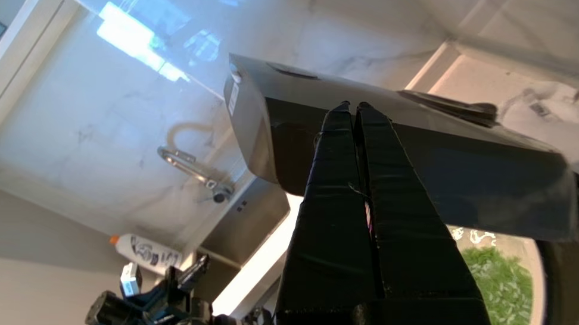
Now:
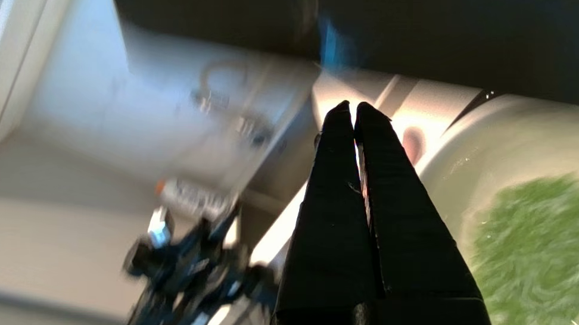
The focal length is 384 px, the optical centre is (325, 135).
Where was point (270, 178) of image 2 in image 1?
[226, 237]
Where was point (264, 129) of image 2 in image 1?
[225, 188]
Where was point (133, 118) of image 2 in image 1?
[94, 170]
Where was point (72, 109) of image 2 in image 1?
[31, 157]
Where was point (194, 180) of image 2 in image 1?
[148, 235]
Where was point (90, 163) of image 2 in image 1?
[41, 213]
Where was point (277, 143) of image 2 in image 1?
[236, 202]
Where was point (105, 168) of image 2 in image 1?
[56, 220]
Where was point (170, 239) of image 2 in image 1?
[138, 291]
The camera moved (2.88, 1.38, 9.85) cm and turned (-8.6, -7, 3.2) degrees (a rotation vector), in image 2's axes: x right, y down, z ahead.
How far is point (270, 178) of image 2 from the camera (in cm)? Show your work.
In image 1: (226, 237)
Lens distortion: small
Without the rotation = (226, 237) rotated by (8.6, 7, -3.2) degrees = (281, 179)
Parallax in x = 281 - 270 = 11 px
Pixels from centre = 281 - 325 = -44 px
Depth = (focal length * move right - pixels from centre * move ahead) / parallax = (384 * 2.88 - (-44) * 9.85) / 11 = (1105.92 - (-433.4)) / 11 = 1539.32 / 11 = 139.9 cm
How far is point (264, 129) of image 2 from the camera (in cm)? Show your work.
In image 1: (225, 188)
Lens distortion: small
Without the rotation = (225, 188) rotated by (8.6, 7, -3.2) degrees = (276, 133)
Parallax in x = 276 - 264 = 12 px
Pixels from centre = 276 - 325 = -49 px
Depth = (focal length * move right - pixels from centre * move ahead) / parallax = (384 * 2.88 - (-49) * 9.85) / 12 = (1105.92 - (-482.65)) / 12 = 1588.57 / 12 = 132.4 cm
